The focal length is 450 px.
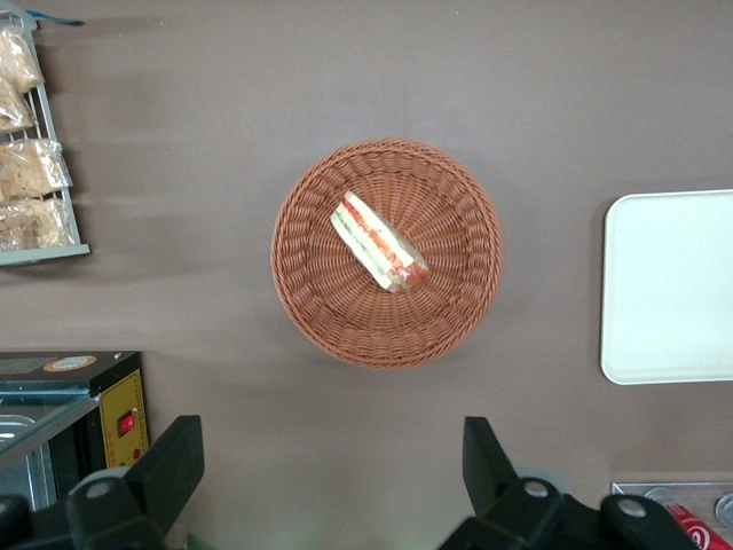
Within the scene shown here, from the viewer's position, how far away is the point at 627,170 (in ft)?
1.925

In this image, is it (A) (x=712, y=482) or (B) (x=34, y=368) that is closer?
(B) (x=34, y=368)

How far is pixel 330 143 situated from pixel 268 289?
0.218m

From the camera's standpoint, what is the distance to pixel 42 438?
1.495 ft

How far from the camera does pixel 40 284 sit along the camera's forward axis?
0.639 m

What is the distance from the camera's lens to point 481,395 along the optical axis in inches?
25.30

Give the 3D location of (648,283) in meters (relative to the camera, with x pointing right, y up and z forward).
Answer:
(0.384, -0.004, 0.608)

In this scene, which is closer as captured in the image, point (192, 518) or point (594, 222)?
point (594, 222)

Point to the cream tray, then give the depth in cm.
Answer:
[670, 287], 60.8 cm

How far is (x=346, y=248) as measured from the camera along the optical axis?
0.595 meters

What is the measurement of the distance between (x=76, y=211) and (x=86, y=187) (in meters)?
0.038

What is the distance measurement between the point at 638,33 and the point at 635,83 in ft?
0.193

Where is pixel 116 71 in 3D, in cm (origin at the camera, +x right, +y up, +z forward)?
(-33.8, 27.9, 58.8)

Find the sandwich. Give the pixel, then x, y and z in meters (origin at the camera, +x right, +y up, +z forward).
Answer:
[378, 243], at (0.010, 0.043, 0.509)

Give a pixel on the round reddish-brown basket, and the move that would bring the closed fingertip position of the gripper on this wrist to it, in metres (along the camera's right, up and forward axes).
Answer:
(309, 287), offset (-0.069, 0.044, 0.442)

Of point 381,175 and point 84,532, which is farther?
point 381,175

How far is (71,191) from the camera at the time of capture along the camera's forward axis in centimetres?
61.6

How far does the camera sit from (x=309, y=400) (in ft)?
2.141

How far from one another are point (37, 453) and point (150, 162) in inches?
15.42

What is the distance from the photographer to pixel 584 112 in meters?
0.577
